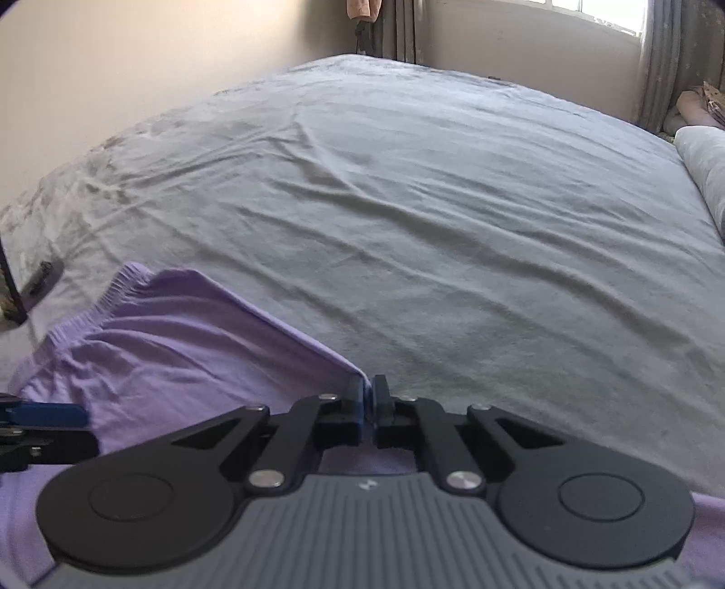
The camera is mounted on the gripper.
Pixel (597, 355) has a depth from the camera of 18.0 cm.
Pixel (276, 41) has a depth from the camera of 147.6 cm.
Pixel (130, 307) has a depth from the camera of 21.0 cm.
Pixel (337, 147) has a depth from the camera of 41.3 cm.
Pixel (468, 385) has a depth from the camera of 17.4 cm.
